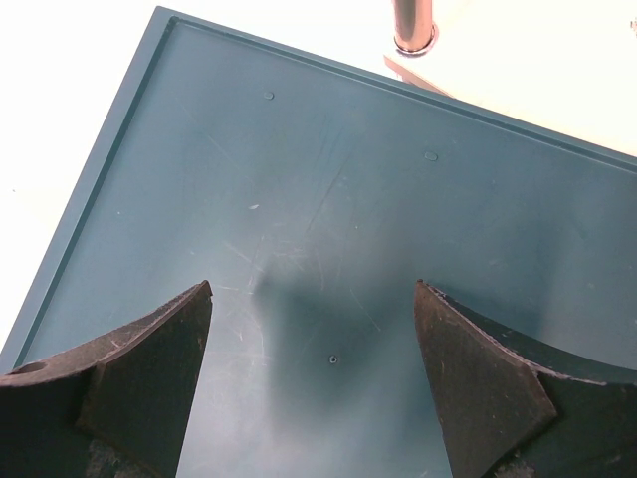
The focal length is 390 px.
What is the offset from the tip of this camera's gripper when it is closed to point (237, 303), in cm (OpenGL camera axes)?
(-3.4, -0.7, -2.5)

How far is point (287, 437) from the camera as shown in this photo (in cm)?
16.1

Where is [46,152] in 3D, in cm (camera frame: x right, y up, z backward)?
(-30.7, 9.9, -43.7)

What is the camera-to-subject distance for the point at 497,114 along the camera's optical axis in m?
0.148

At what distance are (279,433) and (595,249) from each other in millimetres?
140

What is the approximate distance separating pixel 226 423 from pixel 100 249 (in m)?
0.108

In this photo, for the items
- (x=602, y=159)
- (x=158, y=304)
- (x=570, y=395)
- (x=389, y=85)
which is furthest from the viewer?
(x=158, y=304)

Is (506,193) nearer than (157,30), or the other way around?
(506,193)

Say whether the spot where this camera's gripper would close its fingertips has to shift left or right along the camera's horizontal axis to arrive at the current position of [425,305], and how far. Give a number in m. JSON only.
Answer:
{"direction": "right", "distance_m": 0.039}

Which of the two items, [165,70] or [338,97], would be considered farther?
[165,70]

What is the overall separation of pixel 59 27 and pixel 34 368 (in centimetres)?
52.6

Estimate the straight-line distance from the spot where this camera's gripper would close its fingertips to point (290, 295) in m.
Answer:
0.021

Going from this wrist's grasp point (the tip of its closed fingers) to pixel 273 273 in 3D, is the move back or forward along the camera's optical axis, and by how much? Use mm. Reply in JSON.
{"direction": "forward", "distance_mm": 21}

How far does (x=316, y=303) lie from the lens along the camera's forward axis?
16.3 cm

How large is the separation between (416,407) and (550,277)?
69 mm

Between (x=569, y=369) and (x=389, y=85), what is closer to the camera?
(x=569, y=369)

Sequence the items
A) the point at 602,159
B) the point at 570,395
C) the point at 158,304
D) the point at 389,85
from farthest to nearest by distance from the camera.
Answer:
the point at 158,304
the point at 389,85
the point at 602,159
the point at 570,395

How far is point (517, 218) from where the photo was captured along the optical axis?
0.144 meters

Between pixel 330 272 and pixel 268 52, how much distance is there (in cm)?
10.9

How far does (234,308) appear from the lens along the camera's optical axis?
174 mm

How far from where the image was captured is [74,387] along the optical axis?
2.57 inches

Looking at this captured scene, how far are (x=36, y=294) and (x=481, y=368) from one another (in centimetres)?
22.1

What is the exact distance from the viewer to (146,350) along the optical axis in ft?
0.306

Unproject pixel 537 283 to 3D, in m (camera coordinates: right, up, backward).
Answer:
(0.080, -0.016, -0.139)

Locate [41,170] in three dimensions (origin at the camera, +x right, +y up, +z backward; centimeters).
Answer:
(-31.2, 7.8, -43.7)

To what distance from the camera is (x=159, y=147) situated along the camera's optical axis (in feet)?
0.639

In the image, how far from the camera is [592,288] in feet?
0.441
